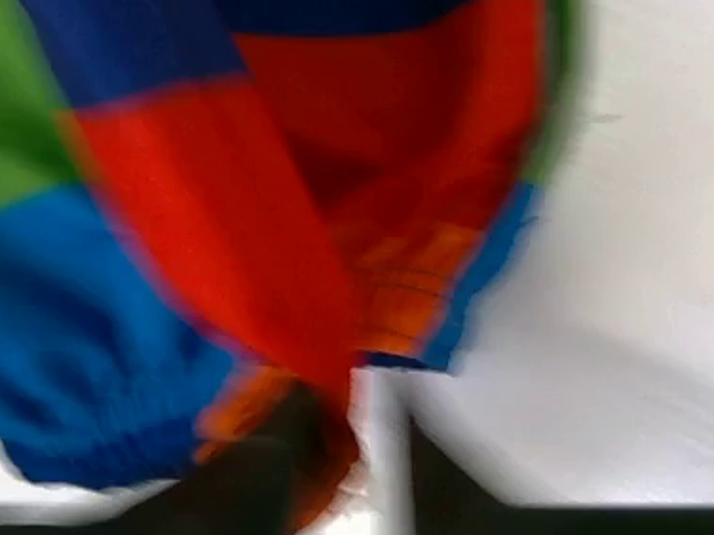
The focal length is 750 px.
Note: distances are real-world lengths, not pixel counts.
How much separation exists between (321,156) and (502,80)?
0.052m

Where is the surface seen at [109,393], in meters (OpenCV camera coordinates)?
(-0.066, 0.034, 0.199)

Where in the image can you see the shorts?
(133, 82)

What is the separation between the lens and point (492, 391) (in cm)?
23.5

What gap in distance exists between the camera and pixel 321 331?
14.4 centimetres

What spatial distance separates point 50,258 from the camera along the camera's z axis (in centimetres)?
20.8

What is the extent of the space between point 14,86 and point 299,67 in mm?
85

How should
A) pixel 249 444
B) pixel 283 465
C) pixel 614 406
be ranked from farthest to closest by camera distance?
1. pixel 614 406
2. pixel 283 465
3. pixel 249 444

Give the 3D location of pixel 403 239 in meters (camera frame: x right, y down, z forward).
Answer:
(0.012, -0.007, 0.188)

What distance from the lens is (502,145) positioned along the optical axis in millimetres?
197

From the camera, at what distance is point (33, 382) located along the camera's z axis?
0.659ft

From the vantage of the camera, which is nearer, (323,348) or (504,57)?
(323,348)

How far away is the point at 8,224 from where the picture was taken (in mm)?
212

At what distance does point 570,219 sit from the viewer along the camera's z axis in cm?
21.9

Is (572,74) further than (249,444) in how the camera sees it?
Yes

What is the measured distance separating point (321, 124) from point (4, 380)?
0.110m

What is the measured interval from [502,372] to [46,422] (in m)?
0.133

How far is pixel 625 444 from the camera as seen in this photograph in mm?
220
